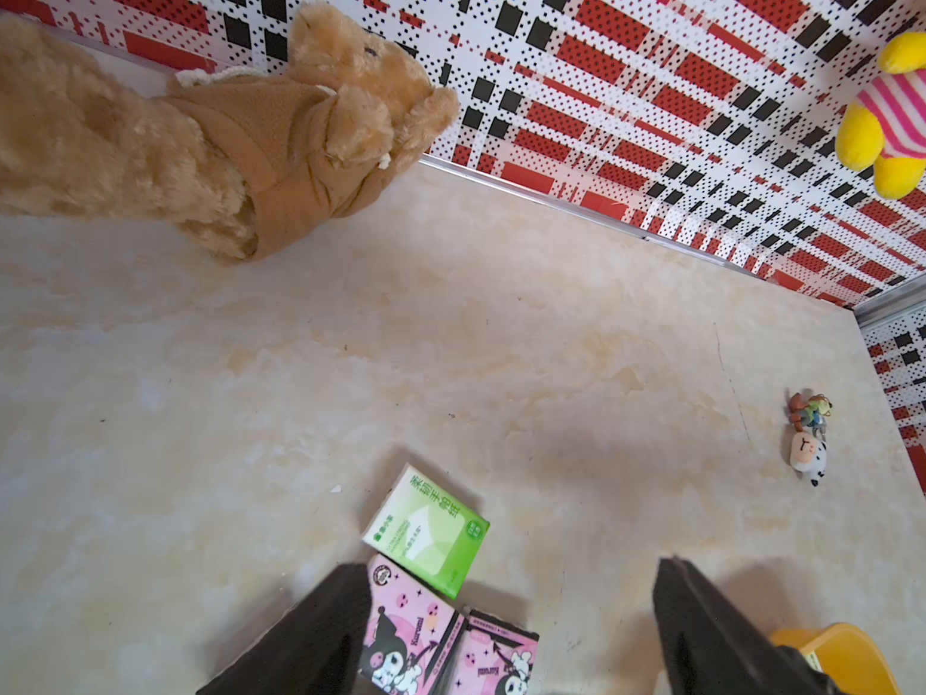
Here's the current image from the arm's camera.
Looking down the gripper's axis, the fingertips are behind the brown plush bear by 206 millimeters.
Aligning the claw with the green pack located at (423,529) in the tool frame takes 58 millimeters to the left and 134 millimeters down.
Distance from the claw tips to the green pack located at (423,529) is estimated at 197 millimeters.
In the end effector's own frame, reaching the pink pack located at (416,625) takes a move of 59 millimeters to the left, 168 millimeters down and 90 millimeters forward.
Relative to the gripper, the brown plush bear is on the left.
